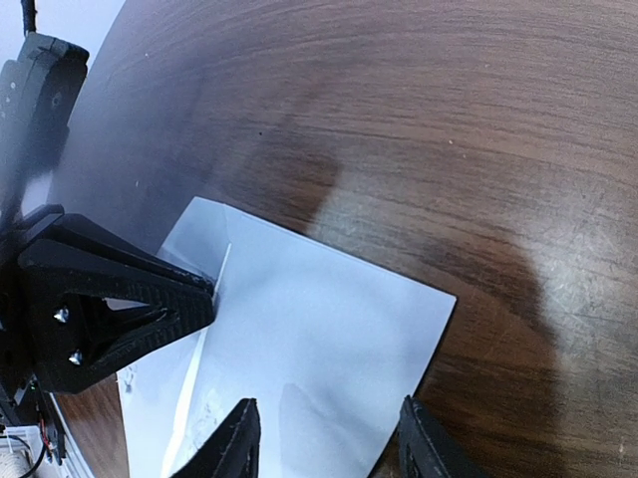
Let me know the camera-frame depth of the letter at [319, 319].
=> 11.4 centimetres
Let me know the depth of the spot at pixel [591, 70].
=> 7.7 centimetres
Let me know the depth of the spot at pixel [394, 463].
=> 9.2 centimetres
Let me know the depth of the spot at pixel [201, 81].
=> 18.9 centimetres
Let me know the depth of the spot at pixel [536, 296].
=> 8.1 centimetres
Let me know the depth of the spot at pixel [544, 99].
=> 8.6 centimetres
